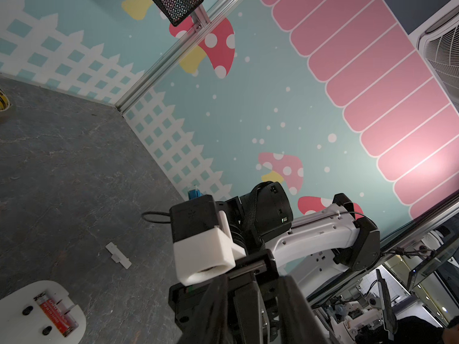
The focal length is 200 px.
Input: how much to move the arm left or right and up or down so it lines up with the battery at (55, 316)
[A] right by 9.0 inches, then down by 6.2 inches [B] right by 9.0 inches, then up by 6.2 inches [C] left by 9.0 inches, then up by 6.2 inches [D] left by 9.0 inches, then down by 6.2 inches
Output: D
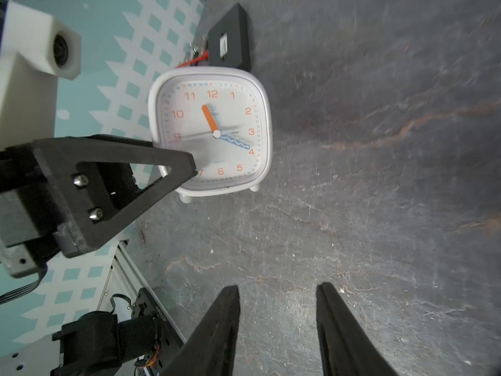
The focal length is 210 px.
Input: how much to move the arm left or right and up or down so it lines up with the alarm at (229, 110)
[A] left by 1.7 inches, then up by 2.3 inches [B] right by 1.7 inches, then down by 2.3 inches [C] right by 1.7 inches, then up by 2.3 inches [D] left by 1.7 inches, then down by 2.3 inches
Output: A
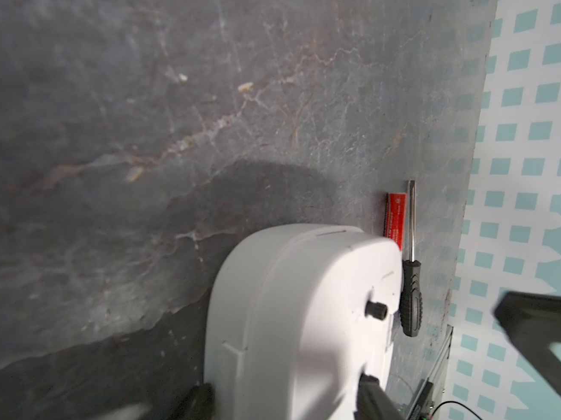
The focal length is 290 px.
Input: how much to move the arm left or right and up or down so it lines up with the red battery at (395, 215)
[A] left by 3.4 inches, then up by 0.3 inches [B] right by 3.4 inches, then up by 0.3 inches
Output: B
